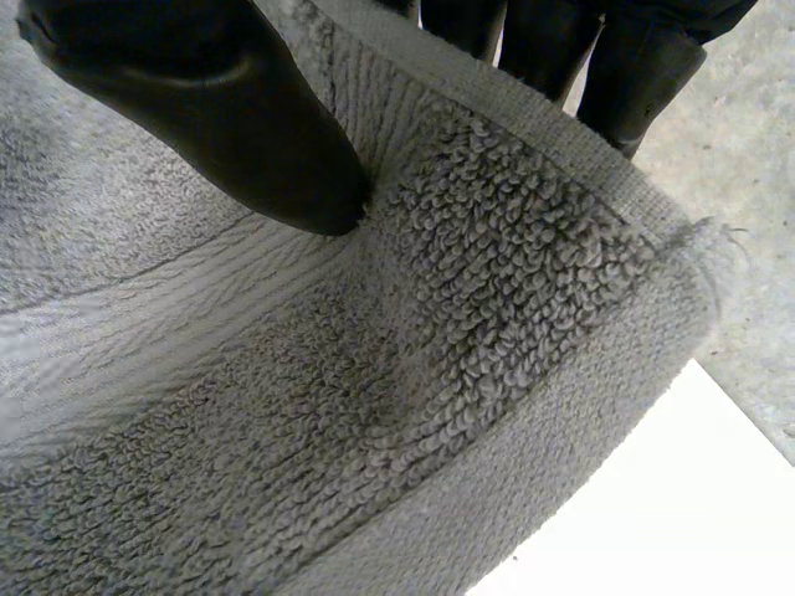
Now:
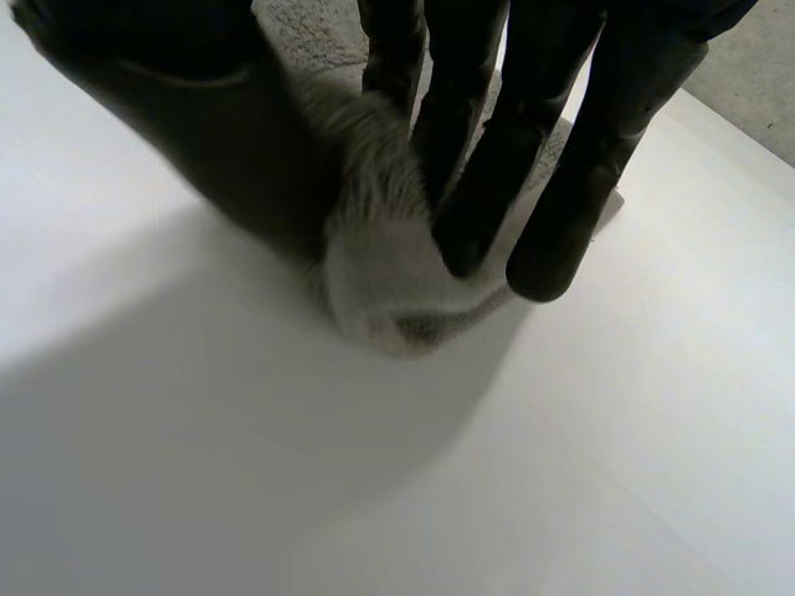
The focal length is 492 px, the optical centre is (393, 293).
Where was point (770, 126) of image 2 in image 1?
[715, 354]
